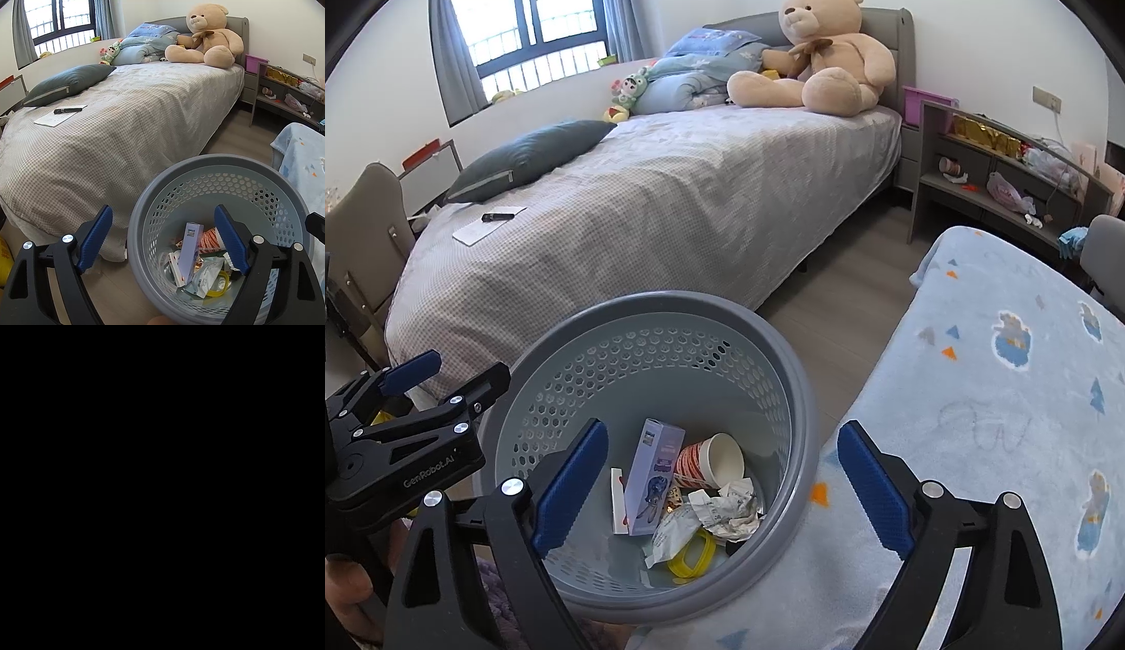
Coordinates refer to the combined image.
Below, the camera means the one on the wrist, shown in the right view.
What's the length of the vector from the paper cup at column 716, row 461 to the purple box at column 654, row 476? -> 7.7 cm
Need the farther of the purple box at column 654, row 476 and pixel column 643, row 74 from the camera. -> pixel column 643, row 74
Distance from camera to pixel column 484, row 279: does it exceed 20 cm? Answer yes or no. -> yes
Verify: pixel column 564, row 98 has smaller depth from the camera than the paper cup at column 716, row 461. Answer yes or no. -> no
